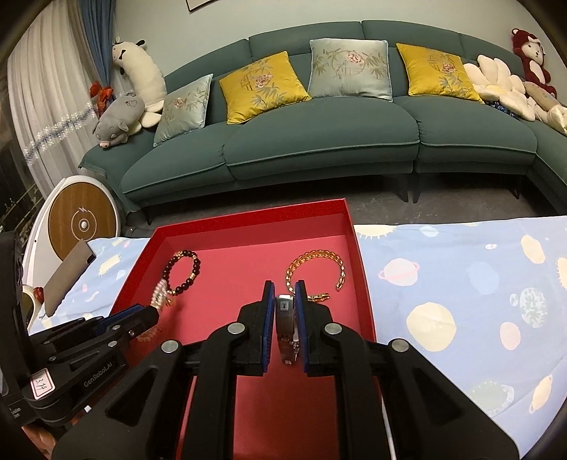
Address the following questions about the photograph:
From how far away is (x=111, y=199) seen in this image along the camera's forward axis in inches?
36.64

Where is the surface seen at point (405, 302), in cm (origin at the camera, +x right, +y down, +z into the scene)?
(10.5, 6.3, 16.1)

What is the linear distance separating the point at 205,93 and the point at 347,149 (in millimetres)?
908

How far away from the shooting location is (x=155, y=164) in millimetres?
861

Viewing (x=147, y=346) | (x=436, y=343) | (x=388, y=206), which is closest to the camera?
(x=436, y=343)

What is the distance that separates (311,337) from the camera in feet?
0.23

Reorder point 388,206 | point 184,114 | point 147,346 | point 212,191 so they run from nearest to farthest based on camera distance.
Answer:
point 147,346, point 388,206, point 212,191, point 184,114

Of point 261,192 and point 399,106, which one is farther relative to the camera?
point 261,192

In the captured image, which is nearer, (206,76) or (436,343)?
(436,343)

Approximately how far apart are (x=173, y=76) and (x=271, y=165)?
1256mm

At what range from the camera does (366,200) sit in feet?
2.89

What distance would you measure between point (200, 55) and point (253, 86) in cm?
72.5

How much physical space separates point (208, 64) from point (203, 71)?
2.26 inches

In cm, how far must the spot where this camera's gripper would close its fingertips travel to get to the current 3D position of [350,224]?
8.8

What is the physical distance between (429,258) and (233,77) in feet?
4.04

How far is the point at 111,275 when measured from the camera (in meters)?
0.28

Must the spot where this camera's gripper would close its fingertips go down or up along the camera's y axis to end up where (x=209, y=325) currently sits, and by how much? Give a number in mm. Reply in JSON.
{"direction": "down", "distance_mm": 57}

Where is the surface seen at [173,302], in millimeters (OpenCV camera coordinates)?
(-128, 84, 219)

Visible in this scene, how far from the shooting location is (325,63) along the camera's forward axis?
82.9cm

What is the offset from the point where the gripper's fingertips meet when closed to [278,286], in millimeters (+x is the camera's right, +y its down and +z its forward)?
(-6, 19, 79)

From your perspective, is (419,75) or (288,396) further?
(419,75)

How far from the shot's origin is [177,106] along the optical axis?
1012 mm

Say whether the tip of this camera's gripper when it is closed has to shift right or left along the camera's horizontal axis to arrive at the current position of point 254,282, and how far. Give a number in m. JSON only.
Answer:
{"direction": "left", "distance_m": 0.031}

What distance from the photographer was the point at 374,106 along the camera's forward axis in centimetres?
67.3

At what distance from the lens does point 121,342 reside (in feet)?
0.32

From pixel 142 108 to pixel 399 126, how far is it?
56.10 inches

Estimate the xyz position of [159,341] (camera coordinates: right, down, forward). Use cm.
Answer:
(-13.0, 11.8, 18.0)
